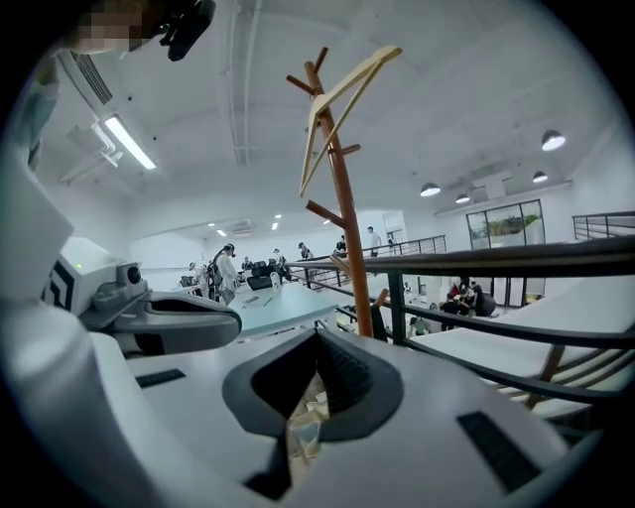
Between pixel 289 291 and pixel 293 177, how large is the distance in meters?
2.63

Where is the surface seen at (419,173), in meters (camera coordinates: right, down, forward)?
(2.824, -2.237, 3.347)

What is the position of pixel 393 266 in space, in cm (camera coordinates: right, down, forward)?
(31.3, 4.9, 56.8)

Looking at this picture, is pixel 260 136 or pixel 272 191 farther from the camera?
pixel 272 191

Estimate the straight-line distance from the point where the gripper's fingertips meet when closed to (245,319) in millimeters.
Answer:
934

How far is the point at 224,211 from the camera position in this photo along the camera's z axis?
288.1 centimetres

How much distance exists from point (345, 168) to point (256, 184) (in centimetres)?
322.3

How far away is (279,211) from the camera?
3.22 metres

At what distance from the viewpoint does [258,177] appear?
286.5 centimetres

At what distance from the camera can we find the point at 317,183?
3.22m

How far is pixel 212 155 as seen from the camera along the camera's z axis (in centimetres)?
217.7

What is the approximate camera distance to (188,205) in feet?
8.50

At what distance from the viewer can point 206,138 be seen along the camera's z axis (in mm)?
1769

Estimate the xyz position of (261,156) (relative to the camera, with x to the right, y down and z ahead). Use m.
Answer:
(-1.139, -2.039, 2.681)

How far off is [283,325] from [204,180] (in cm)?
341.3

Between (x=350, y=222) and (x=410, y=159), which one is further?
(x=410, y=159)

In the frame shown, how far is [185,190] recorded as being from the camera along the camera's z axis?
246.3 cm

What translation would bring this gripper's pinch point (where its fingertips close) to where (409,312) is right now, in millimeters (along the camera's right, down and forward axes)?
(386, 182, 426)

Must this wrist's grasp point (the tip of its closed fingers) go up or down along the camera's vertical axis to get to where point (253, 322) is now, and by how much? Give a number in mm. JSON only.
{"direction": "down", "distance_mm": 348}

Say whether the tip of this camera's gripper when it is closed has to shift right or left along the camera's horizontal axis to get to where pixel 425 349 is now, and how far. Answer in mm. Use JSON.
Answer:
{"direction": "right", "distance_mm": 444}

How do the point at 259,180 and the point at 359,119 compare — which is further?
the point at 259,180

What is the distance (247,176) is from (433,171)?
4.77 metres

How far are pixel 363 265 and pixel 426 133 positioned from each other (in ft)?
12.74

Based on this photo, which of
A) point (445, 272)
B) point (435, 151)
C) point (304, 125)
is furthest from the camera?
point (435, 151)

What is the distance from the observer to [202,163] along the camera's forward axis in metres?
2.29

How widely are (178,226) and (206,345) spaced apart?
400.1cm

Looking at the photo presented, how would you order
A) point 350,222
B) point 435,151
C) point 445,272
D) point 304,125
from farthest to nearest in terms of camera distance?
point 435,151 → point 304,125 → point 445,272 → point 350,222
